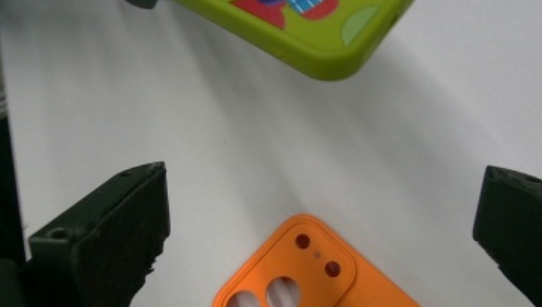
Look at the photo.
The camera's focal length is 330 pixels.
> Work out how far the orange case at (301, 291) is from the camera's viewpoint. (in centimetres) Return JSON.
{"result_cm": 15.8}
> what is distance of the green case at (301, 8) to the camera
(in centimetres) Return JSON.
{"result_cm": 12.7}
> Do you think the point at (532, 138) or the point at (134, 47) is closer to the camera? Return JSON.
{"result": "point at (532, 138)"}
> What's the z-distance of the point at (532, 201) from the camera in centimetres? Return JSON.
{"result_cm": 6.8}
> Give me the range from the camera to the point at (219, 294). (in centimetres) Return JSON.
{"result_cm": 16.2}
